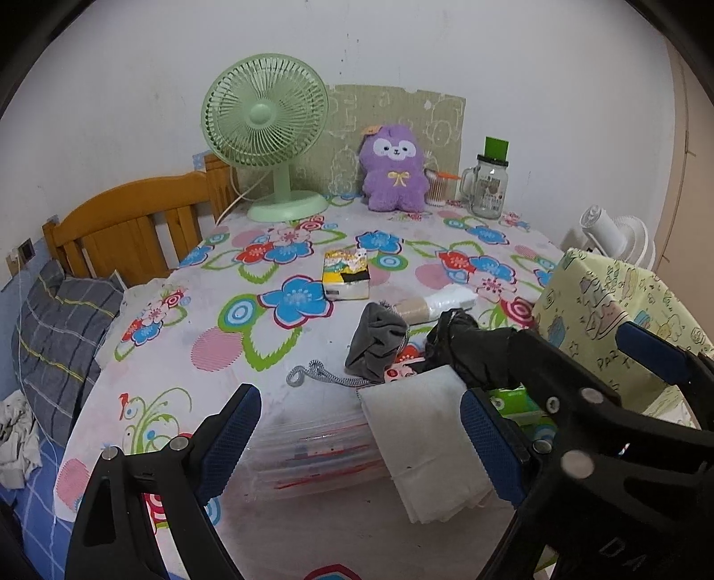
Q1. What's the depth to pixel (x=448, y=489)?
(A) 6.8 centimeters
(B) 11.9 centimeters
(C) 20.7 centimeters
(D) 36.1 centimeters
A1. (B)

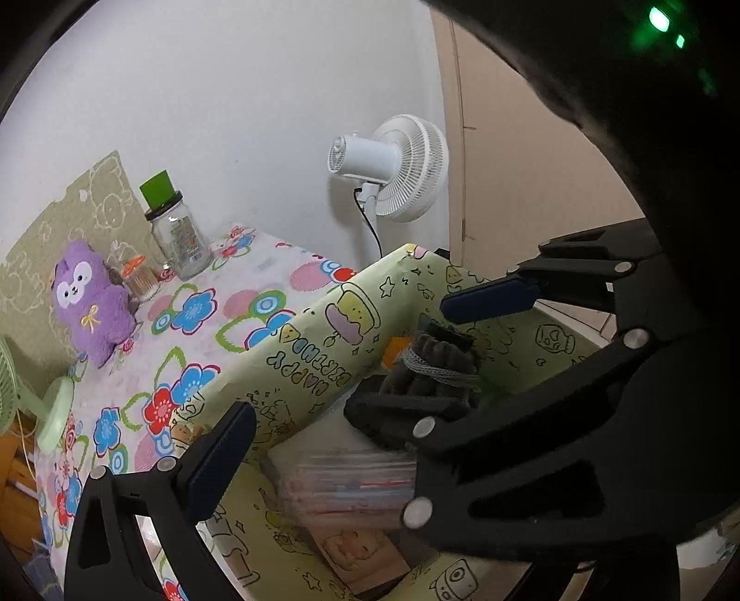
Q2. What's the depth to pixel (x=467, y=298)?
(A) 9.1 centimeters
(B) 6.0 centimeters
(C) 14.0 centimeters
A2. (C)

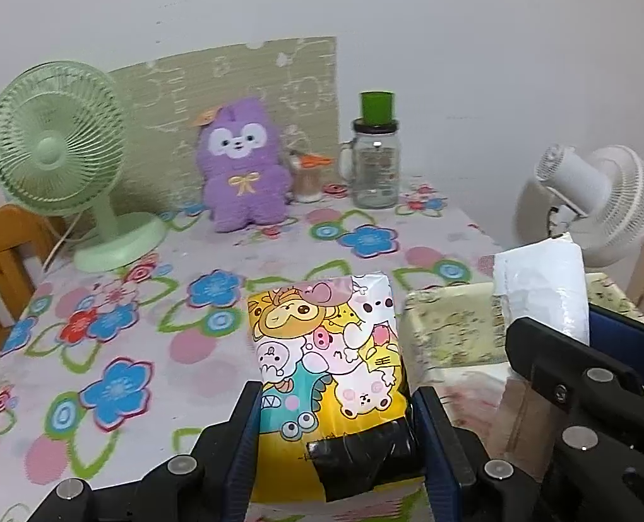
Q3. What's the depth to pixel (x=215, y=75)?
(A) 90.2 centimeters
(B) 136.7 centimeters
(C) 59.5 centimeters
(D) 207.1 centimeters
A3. (C)

